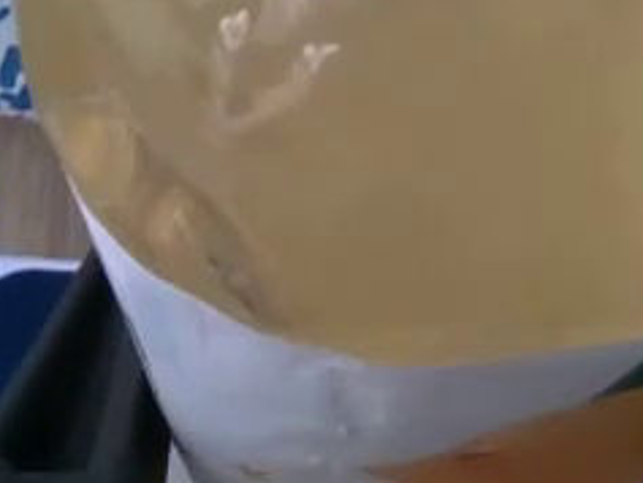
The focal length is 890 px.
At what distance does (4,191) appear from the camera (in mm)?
241

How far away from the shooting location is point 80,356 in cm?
9.5

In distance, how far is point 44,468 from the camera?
8.6 cm

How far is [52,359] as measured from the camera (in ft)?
0.303

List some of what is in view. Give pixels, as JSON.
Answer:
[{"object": "bottle", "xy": [503, 112]}]

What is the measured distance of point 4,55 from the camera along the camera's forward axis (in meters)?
0.201
